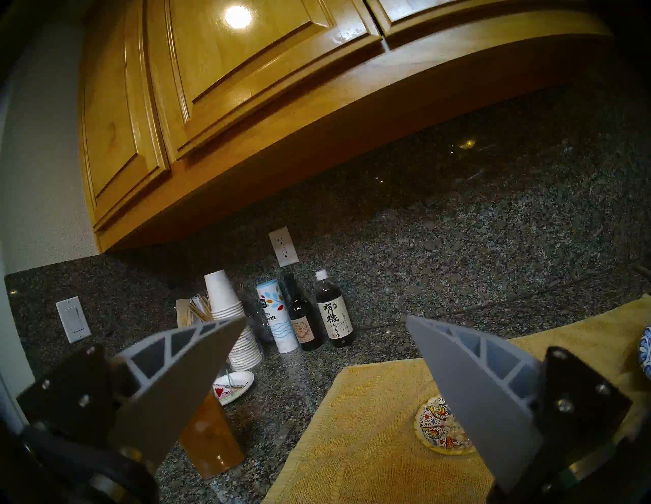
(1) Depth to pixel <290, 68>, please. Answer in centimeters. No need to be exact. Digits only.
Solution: 34
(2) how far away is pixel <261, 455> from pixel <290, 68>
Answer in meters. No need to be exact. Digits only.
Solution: 0.59
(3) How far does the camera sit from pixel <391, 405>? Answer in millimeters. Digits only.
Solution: 360
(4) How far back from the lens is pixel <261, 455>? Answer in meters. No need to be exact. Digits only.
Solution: 0.34
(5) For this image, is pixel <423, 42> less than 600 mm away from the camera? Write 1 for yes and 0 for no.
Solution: 1
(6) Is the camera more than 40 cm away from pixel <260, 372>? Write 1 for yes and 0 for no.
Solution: 1
